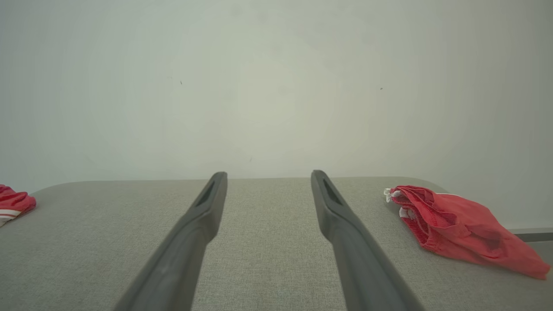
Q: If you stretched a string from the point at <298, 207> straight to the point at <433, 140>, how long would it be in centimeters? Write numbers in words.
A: fifty centimetres
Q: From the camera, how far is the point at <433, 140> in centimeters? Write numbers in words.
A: sixty-one centimetres
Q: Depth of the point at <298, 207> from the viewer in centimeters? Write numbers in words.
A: thirty-nine centimetres
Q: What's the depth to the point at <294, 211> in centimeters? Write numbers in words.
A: thirty-seven centimetres
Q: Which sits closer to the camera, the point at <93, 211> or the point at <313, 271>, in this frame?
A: the point at <313, 271>
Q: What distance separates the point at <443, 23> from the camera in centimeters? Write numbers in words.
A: fifty-one centimetres
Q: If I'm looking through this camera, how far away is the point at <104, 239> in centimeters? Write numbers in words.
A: thirty-two centimetres
